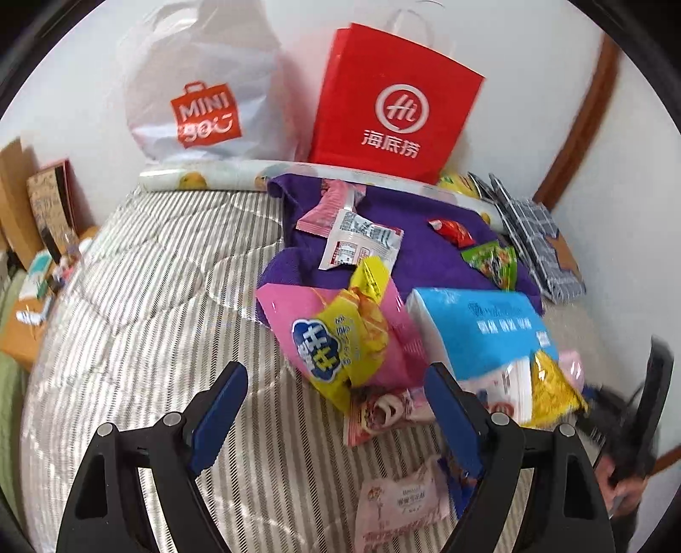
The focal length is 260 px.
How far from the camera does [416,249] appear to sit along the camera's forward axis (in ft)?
1.046

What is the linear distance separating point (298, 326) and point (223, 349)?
2.92 inches

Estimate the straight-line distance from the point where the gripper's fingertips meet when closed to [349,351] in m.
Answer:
0.013

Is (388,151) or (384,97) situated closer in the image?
(384,97)

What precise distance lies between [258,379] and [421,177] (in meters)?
0.409

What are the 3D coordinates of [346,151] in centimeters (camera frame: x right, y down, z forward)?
(1.6, -22.5, 36.7)

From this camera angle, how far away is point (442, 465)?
0.451 ft

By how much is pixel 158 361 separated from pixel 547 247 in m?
0.693

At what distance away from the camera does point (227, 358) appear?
0.176 metres

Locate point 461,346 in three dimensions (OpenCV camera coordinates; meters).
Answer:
(0.083, 0.034, 0.158)

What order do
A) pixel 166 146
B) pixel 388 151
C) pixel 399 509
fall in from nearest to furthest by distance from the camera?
pixel 399 509 → pixel 166 146 → pixel 388 151

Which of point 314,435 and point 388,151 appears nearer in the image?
point 314,435

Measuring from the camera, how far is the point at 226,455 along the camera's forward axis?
0.131 meters

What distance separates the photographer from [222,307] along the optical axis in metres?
0.204

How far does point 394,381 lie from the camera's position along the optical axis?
14.9cm

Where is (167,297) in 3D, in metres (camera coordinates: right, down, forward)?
(-0.148, 0.002, 0.195)

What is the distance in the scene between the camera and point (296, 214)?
277mm

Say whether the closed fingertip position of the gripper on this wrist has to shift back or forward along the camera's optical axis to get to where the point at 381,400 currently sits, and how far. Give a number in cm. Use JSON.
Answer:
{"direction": "forward", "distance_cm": 2.1}

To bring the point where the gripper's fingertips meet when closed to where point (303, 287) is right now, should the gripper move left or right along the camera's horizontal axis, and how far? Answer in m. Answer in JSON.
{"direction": "left", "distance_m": 0.021}

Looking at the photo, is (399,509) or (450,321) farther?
(450,321)

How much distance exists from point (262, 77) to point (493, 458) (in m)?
0.382

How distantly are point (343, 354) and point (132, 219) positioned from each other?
1.006 feet

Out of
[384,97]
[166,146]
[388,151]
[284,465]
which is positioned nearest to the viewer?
[284,465]

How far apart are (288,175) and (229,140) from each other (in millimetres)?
101

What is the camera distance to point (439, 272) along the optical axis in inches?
11.84

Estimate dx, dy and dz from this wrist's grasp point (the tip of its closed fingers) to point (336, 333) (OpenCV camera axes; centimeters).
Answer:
(0.1, -1.4, 1.1)

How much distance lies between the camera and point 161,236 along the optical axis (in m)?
0.240
